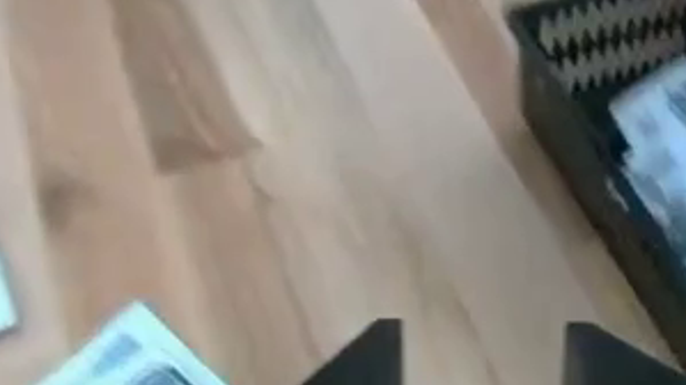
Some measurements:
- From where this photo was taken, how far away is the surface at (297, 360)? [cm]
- ~25.0 centimetres
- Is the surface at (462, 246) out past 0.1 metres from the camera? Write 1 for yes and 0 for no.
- 1
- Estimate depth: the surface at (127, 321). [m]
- ~0.258 metres
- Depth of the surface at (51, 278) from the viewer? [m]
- ~0.269 metres
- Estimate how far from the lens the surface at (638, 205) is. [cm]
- ~22.0 centimetres
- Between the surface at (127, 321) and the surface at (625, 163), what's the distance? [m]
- ~0.192 metres
